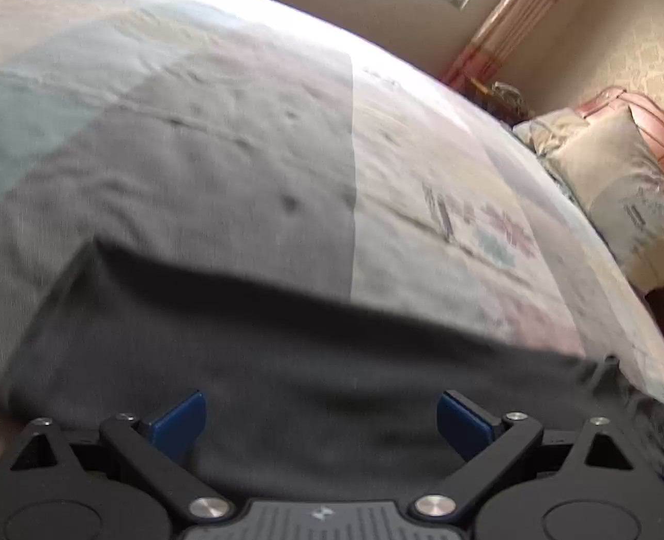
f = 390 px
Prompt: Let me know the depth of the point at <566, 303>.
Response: approximately 460 mm

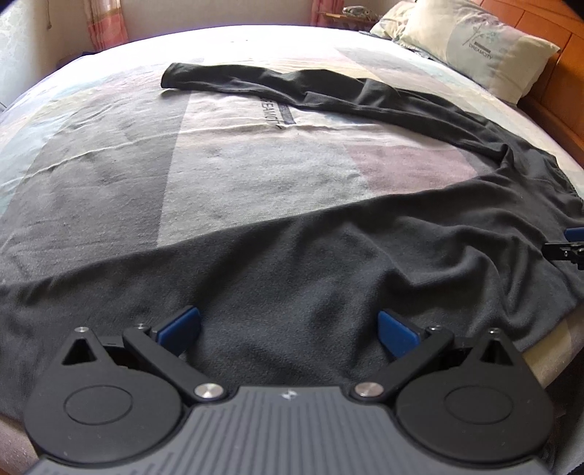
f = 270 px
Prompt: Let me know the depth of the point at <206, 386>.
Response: approximately 61 mm

